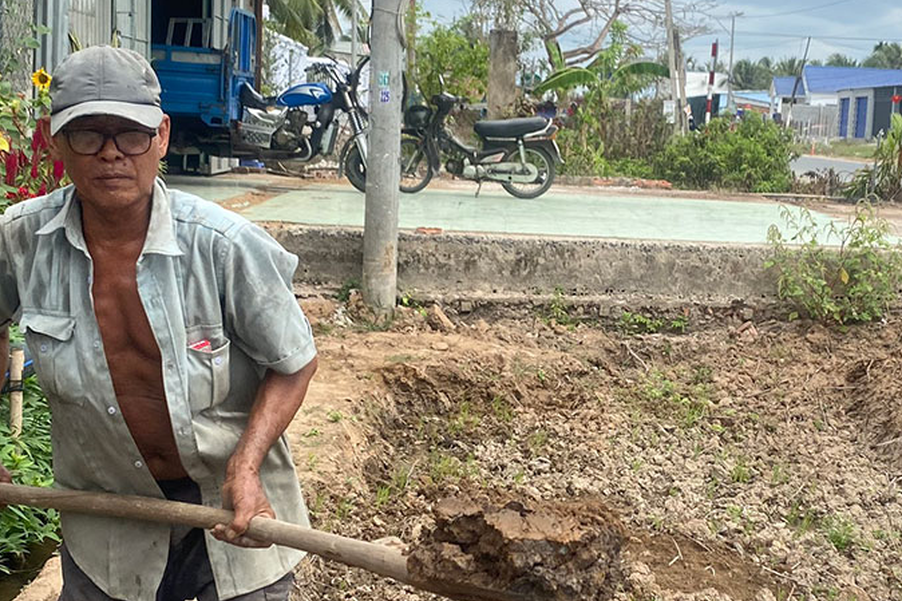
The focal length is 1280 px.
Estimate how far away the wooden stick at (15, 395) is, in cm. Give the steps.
Edges: (16, 343), (14, 436)
Actual span ~ 24.7 cm
Span in pixels = sqrt((16 - 14)**2 + (436 - 343)**2) = 93 px
Depth = focal length * actual span / span in pixels = 1280 * 24.7 / 93 = 340.0 cm
